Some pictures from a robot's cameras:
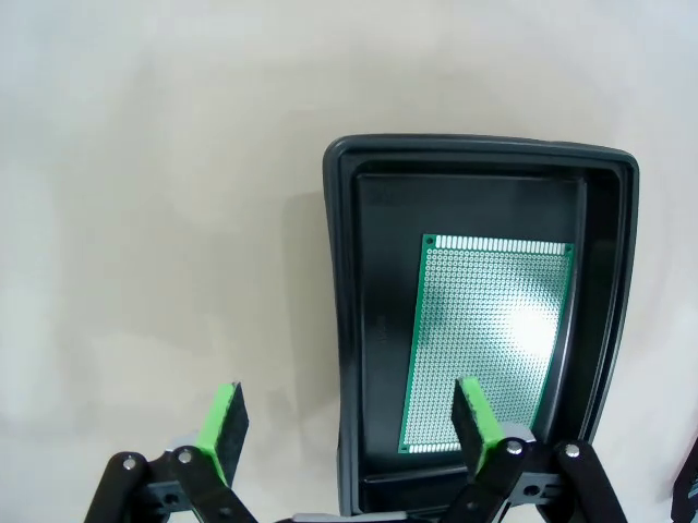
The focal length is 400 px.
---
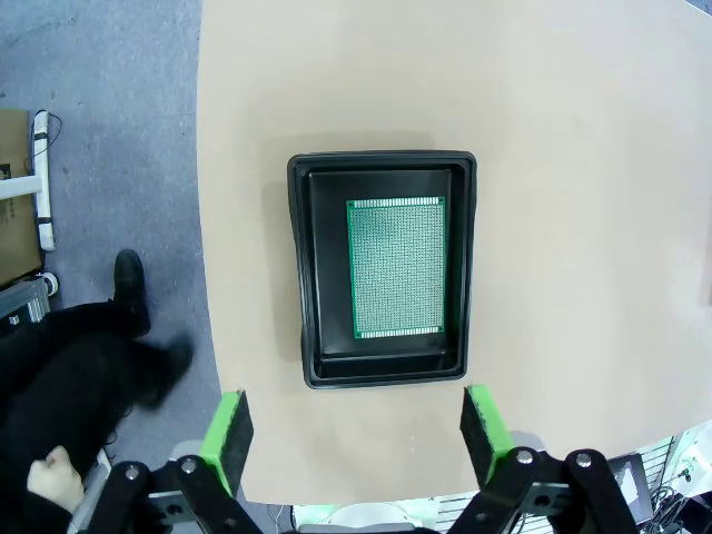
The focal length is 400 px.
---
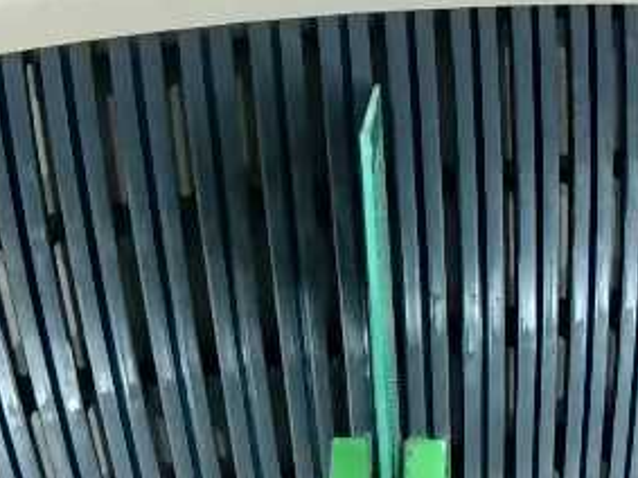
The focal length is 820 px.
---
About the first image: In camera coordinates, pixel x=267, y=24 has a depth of 15 cm.
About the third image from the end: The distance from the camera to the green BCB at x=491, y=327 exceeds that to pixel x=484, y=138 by 5 cm.
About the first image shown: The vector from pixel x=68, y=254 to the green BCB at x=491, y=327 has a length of 21 cm.
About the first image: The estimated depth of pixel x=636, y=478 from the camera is 24 cm.
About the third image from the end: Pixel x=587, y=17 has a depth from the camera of 15 cm.
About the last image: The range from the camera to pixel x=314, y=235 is 19 cm.
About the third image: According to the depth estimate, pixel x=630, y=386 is 22 cm from the camera.
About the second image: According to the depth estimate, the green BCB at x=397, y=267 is 33 cm from the camera.
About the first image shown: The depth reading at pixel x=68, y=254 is 16 cm.
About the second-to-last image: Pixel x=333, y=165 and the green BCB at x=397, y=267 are 10 cm apart.
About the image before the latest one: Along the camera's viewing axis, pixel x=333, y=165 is 28 cm out.
